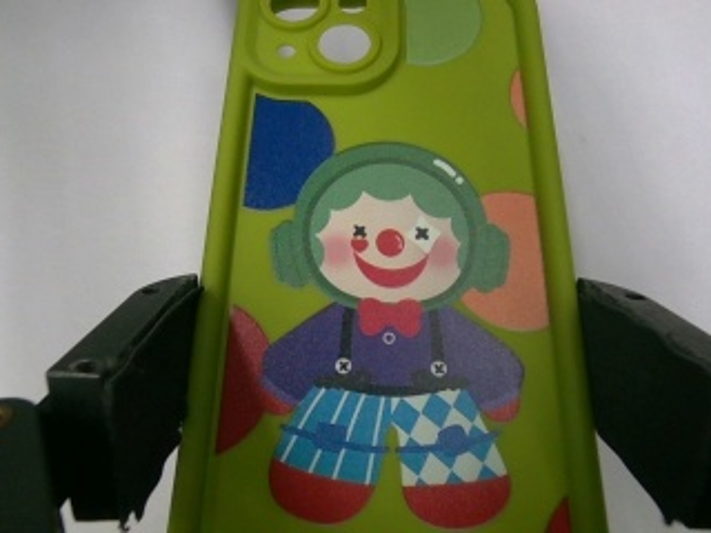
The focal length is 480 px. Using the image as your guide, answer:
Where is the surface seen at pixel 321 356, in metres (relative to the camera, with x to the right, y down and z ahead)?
(-0.006, 0.016, 0.086)

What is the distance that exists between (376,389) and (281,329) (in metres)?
0.02

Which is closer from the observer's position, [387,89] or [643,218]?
[387,89]

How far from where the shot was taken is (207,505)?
8.0cm

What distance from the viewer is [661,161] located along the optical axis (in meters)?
0.18

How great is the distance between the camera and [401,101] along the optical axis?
10.0 cm

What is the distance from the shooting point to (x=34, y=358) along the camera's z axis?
6.24 inches

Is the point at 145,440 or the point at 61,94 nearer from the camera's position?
the point at 145,440

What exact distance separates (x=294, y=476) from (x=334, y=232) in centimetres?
4.4

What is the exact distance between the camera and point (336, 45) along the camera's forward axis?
10.4 centimetres

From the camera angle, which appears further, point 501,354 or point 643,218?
point 643,218

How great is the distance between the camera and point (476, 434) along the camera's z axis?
8.3cm

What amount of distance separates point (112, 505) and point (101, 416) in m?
0.01

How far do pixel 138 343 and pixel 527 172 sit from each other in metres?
0.08

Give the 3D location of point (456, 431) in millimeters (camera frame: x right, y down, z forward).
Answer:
(17, 28, 83)

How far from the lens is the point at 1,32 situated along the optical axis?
0.650 ft

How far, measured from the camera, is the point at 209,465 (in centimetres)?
8.1

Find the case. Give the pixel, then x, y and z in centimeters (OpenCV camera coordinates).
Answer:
[387, 276], at (0.6, 0.2, 9.0)
